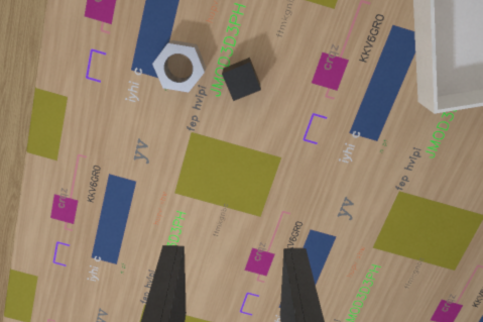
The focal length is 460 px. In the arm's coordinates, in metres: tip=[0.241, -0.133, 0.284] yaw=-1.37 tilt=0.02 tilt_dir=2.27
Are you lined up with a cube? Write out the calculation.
Cube: at (241, 79)
Going straight down, the gripper lands at: (243, 69)
Error right in the image ~ -0.002 m
Error up in the image ~ -0.008 m
Image right, in the arm's axes = (cos(yaw), sin(yaw)) = (cos(-1.37), sin(-1.37)) = (0.199, -0.980)
Image up, in the arm's axes = (-sin(yaw), cos(yaw)) = (0.980, 0.199)
Move = error right * image right + error up * image up = -0.002 * (0.199, -0.980) + (-0.008) * (0.980, 0.199) = (-0.008, 0.000) m
New position = tip + move = (0.241, -0.133) + (-0.008, 0.000) = (0.233, -0.133) m
Distance to move = sqrt((-0.008)**2 + 0.000**2) = 0.008 m
Lined up (within 0.02 m)? 0.008 < 0.02, so yes
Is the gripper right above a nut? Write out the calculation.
Nut: at (170, 78)
Going straight down, the gripper lands at: (243, 69)
Error right in the image ~ -0.063 m
Error up in the image ~ -0.010 m
Image right, in the arm's axes = (cos(yaw), sin(yaw)) = (cos(-1.37), sin(-1.37)) = (0.199, -0.980)
Image up, in the arm's axes = (-sin(yaw), cos(yaw)) = (0.980, 0.199)
Move = error right * image right + error up * image up = -0.063 * (0.199, -0.980) + (-0.010) * (0.980, 0.199) = (-0.022, 0.060) m
New position = tip + move = (0.241, -0.133) + (-0.022, 0.060) = (0.219, -0.073) m
Distance to move = sqrt((-0.022)**2 + 0.060**2) = 0.064 m
Lined up (within 0.02 m)? 0.064 >= 0.02, so no
